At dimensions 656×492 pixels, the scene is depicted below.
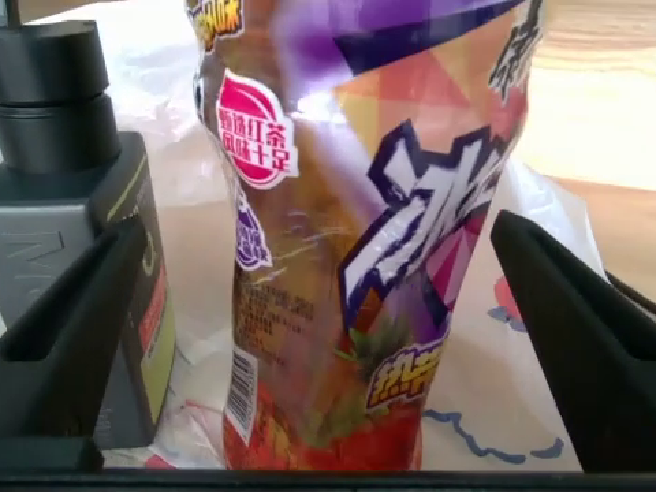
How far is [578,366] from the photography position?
0.093 meters

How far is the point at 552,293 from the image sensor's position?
0.335ft

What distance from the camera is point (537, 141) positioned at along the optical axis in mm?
405

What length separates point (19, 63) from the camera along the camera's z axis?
12.4 centimetres

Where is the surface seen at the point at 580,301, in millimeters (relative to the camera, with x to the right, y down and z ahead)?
(51, 11, 95)

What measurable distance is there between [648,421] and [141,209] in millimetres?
150

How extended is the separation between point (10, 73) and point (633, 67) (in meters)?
0.417

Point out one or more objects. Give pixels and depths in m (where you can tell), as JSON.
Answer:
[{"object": "dark bottle", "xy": [21, 243], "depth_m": 0.132}, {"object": "tea bottle", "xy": [373, 274]}]

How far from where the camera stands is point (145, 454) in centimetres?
17.1

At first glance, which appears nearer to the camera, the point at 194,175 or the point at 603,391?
the point at 603,391

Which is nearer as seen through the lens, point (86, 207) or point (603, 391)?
point (603, 391)

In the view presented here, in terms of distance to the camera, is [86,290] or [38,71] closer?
[86,290]

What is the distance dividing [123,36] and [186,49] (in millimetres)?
27

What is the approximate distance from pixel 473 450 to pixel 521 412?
32 mm

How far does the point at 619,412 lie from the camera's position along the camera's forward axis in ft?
0.268

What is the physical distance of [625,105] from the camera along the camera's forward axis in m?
0.379

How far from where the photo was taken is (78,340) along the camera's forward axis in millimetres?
79

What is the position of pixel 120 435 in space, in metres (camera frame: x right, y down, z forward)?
(-0.080, 0.073, 0.166)
